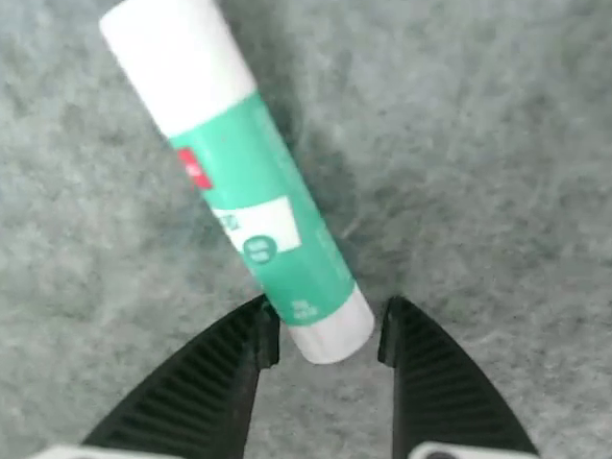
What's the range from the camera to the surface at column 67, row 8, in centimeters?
10.0 centimeters.
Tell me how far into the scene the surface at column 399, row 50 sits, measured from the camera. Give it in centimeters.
9.6 centimeters.
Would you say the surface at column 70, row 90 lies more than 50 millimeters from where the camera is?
Yes.
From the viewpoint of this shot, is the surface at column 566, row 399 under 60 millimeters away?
No.
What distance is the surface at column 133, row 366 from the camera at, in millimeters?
141 millimeters.
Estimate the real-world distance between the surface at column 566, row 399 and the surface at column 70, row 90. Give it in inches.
6.0 inches.
